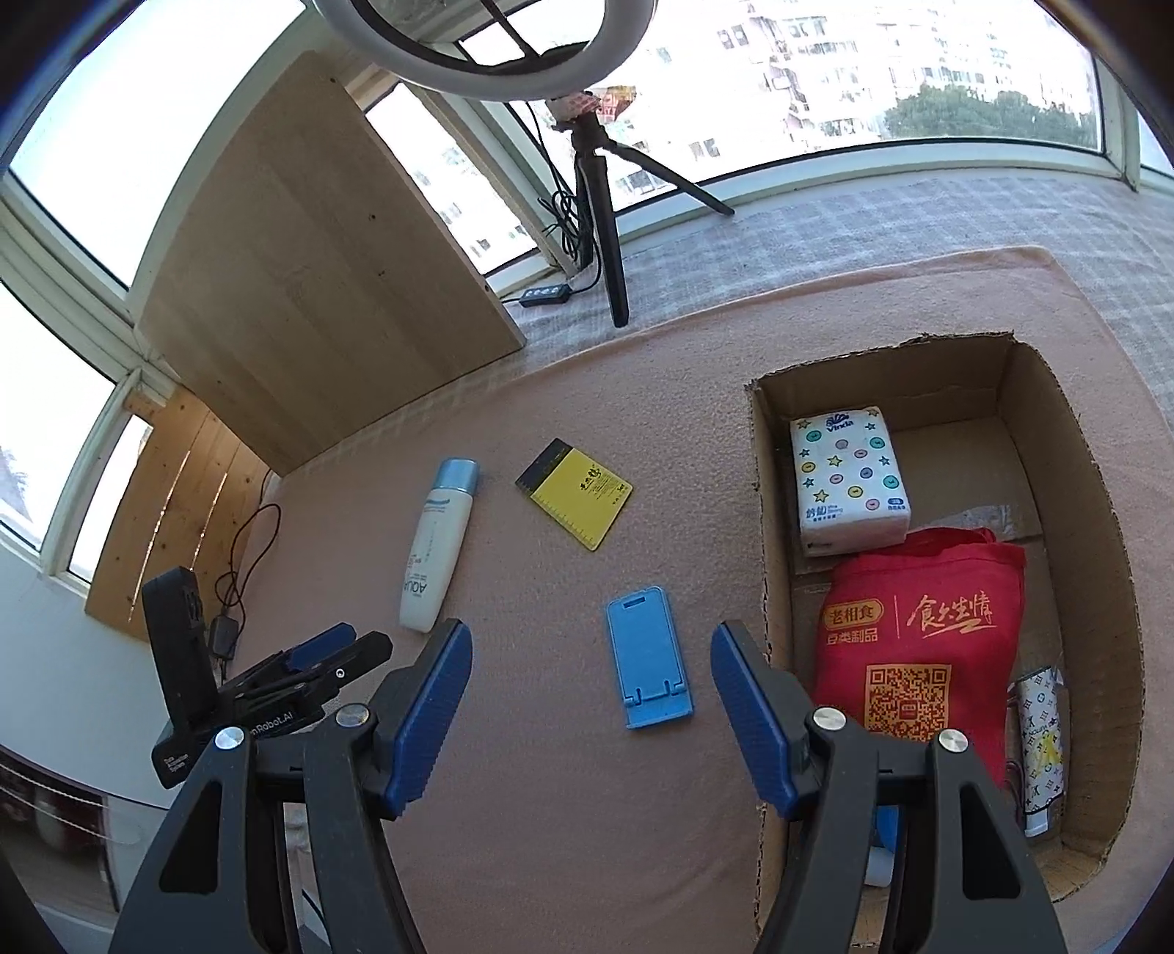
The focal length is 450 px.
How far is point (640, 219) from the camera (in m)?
0.436
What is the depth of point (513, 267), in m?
0.509
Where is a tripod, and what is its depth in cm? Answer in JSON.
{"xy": [593, 194], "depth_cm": 31.5}
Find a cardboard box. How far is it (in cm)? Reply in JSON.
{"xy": [931, 389], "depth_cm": 18.8}
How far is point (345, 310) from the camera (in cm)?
41.1
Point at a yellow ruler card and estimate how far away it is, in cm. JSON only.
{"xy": [564, 481], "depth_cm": 32.7}
